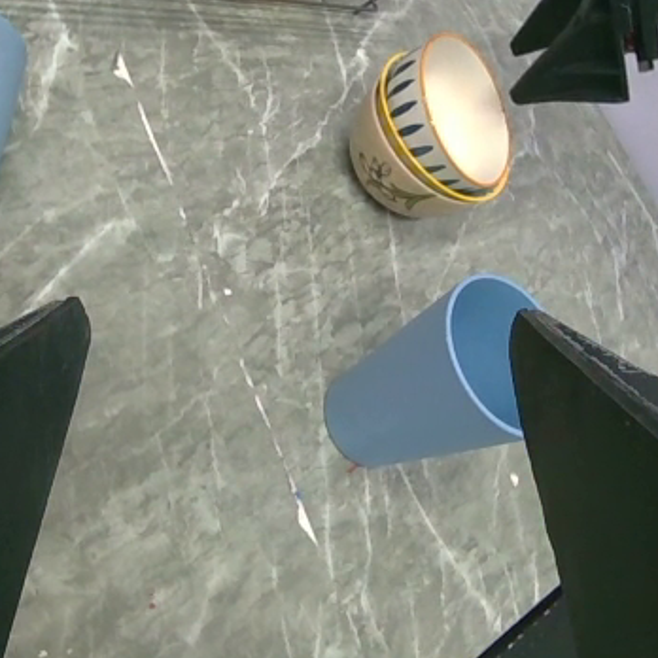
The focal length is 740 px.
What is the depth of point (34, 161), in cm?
41.6
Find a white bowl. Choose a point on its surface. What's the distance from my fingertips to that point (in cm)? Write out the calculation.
Where the fingertips would meet: pixel (295, 323), depth ≈ 14.9 cm
White bowl: pixel (443, 93), depth ≈ 50.4 cm
Ahead = object depth − fingertip depth = 50.4 − 14.9 = 35.5 cm
Right of the fingertips ≈ 8.7 cm
Down from the fingertips ≈ -11.4 cm
Total distance = √(ahead² + right² + down²) = √(35.5² + 8.7² + (-11.4)²) = 38.3 cm
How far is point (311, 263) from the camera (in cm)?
50.0
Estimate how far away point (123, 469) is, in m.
0.368
